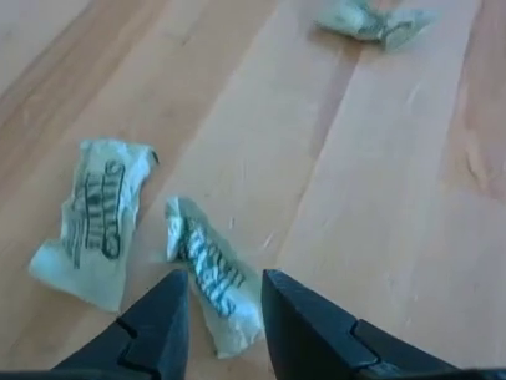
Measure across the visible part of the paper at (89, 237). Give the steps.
Physical size ≈ 5.3 cm
Edges: (71, 293), (122, 141)
Size in pixels = √((122 - 71)² + (293 - 141)²) = 160 px
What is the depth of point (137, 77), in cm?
16.7
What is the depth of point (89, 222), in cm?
12.5
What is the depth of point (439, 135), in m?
0.161
